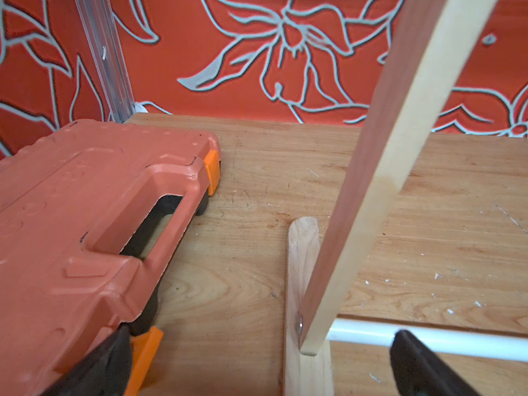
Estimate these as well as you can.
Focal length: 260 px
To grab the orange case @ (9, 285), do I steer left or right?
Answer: Left.
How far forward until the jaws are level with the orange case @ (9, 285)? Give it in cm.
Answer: Roughly 4.8cm.
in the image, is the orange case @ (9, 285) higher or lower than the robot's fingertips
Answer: Higher.
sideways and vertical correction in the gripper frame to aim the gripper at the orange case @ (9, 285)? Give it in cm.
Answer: Left by 14.1cm and down by 2.2cm.
